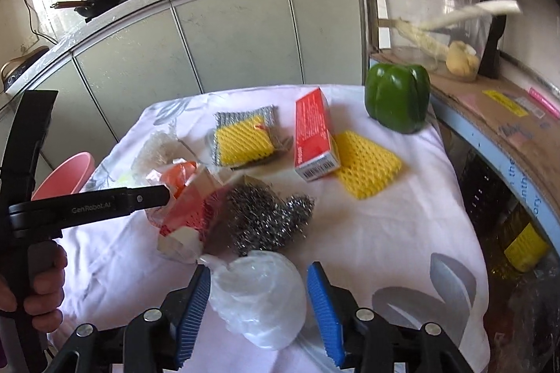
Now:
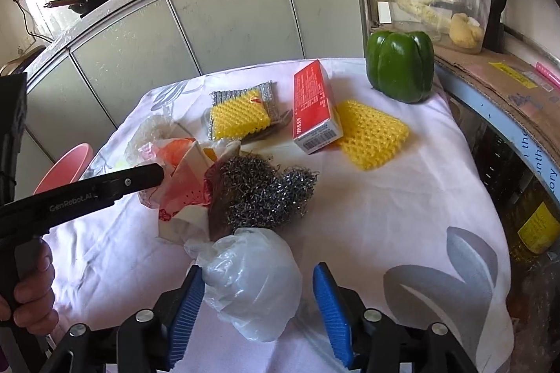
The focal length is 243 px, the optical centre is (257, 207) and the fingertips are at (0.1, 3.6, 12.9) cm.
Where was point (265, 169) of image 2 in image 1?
[267, 197]
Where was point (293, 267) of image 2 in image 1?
[297, 285]
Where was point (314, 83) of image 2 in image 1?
[316, 113]
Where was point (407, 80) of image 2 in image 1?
[403, 112]
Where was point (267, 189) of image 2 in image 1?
[271, 215]
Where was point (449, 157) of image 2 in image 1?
[437, 188]
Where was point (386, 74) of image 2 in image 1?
[383, 105]
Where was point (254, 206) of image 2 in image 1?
[261, 231]
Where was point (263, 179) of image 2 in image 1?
[265, 206]
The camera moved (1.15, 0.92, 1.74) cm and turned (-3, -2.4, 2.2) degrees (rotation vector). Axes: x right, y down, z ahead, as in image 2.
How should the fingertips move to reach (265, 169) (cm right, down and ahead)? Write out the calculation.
Same point in image 1: (267, 197)
Lens distortion: too large to triangulate
Depth by eye ≈ 17.6 cm
Right of the camera = (x − centre x) × depth / focal length = (265 − 257) × 17.6 / 243 = 0.6 cm
Down from the camera = (y − centre y) × depth / focal length = (169 − 207) × 17.6 / 243 = -2.8 cm
From the fingertips = (right, down, depth) − fingertips = (0.6, -2.8, 17.6) − (0.1, 3.6, 12.9) = (0.5, -6.4, 4.7) cm
Would closing now pinch that exact spot? no
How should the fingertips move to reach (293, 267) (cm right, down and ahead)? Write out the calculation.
Same point in image 1: (297, 285)
Lens distortion: small
Corrected for the turn = (297, 285) rotated by (3, 2.4, -2.2) degrees = (310, 270)
Parallax in x = 310 − 293 = 17 px
Pixels from centre = 310 − 257 = 53 px
Depth = (focal length × move right − pixels from centre × move ahead) / parallax = (243 × 1.15 − 53 × 1.74) / 17 = (279.45 − 92.22) / 17 = 187.23 / 17 = 11.0 cm
Right of the camera = (x − centre x) × depth / focal length = (293 − 257) × 11.0 / 243 = 1.6 cm
Down from the camera = (y − centre y) × depth / focal length = (267 − 207) × 11.0 / 243 = 2.7 cm
From the fingertips = (right, down, depth) − fingertips = (1.6, 2.7, 11.0) − (0.1, 3.6, 12.9) = (1.5, -0.9, -1.9) cm
Would closing now pinch that exact spot? maybe
